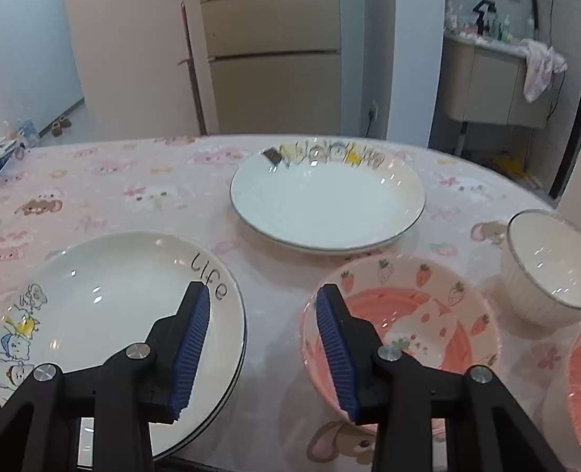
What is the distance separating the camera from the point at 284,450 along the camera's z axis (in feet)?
0.548

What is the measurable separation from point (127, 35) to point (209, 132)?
748 mm

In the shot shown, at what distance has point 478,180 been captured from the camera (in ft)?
1.282

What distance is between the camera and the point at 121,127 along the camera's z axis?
1692 millimetres

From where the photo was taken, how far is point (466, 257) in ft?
0.940

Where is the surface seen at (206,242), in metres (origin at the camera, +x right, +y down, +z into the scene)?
(-0.081, 0.007, 0.306)

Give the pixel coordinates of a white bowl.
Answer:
[554, 267]

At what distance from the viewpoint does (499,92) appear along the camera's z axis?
4.053 ft

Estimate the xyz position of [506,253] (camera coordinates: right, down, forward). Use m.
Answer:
(0.171, 0.017, 0.211)

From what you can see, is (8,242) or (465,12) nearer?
(8,242)

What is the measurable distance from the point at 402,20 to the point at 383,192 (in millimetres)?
1126

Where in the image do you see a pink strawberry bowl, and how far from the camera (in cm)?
(408,330), 21.7 cm

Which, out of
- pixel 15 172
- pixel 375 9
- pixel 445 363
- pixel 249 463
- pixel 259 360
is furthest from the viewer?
pixel 375 9

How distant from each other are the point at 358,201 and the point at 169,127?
1.621m

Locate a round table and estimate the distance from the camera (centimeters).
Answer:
(167, 173), 40.8 centimeters

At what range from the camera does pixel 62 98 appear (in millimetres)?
2649

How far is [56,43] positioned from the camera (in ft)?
7.512

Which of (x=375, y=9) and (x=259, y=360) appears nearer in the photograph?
(x=259, y=360)

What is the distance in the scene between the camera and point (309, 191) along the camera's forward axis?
37.1cm

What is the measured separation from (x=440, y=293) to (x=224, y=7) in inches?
46.49
